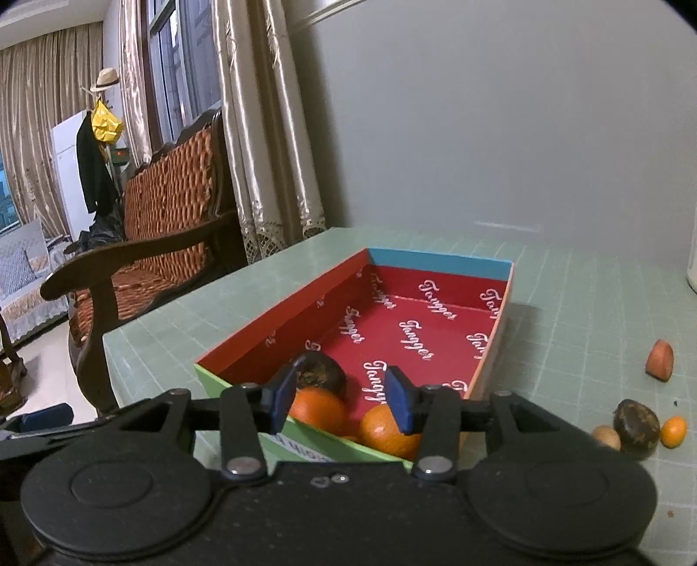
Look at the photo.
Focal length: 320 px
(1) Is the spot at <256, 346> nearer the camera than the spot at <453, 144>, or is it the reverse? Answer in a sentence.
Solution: Comparing how far the spot at <256, 346> and the spot at <453, 144> are from the camera, the nearer is the spot at <256, 346>.
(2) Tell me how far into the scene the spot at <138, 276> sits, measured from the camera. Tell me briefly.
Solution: From the lens, the spot at <138, 276> is about 1.261m away.
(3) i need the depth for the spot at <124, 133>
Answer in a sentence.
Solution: The range from the camera to the spot at <124, 133> is 1.711m.
